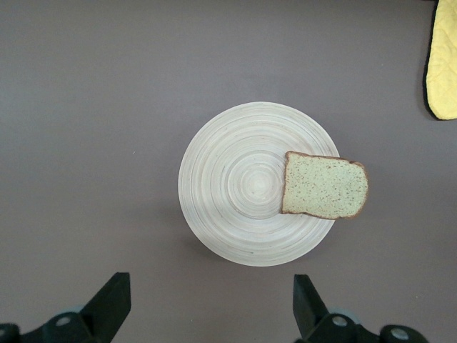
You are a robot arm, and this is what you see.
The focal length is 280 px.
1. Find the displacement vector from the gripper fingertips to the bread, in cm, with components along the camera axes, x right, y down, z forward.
(17.5, -4.0, 31.5)
